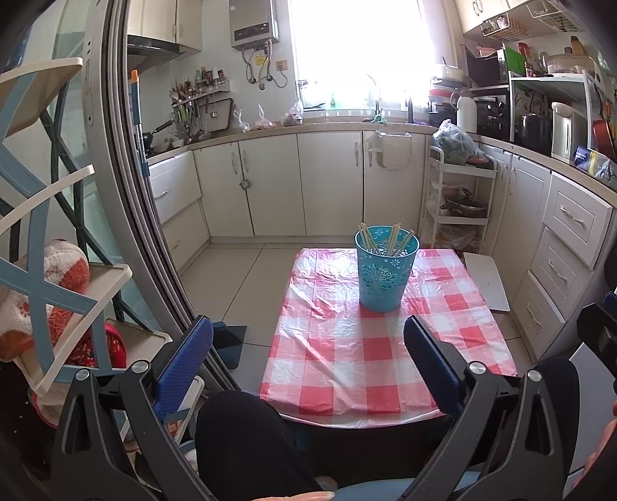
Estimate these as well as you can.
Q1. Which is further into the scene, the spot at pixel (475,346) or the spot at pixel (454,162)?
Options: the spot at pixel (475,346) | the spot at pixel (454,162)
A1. the spot at pixel (454,162)

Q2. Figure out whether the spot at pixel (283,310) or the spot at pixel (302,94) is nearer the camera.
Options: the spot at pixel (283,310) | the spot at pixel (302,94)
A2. the spot at pixel (283,310)

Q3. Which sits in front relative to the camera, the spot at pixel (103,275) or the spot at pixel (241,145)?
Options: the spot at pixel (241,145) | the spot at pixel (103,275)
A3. the spot at pixel (103,275)

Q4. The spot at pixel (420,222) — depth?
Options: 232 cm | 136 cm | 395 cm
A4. 136 cm

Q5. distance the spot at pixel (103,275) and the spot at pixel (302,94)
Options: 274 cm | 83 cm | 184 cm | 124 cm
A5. 184 cm

